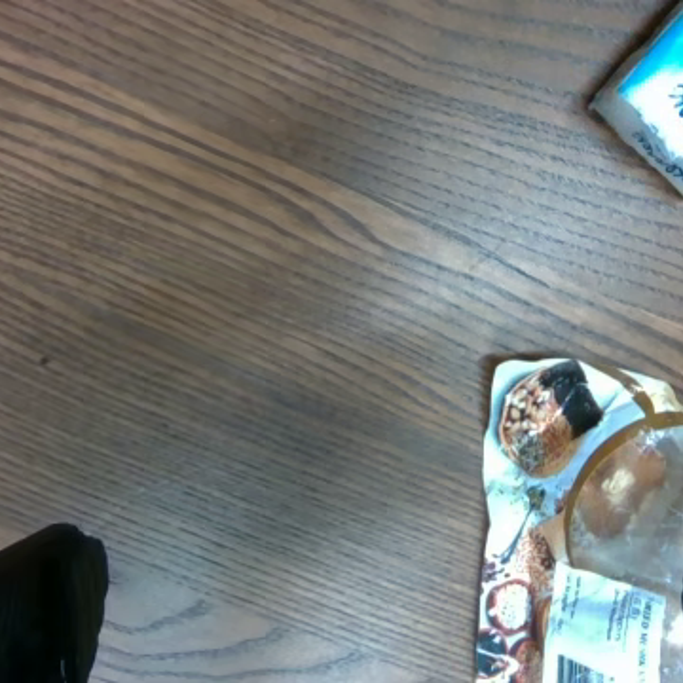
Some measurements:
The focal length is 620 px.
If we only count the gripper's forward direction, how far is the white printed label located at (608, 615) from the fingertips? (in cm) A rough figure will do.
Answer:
8
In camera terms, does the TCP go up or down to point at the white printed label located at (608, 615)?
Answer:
down
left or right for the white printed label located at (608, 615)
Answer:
right
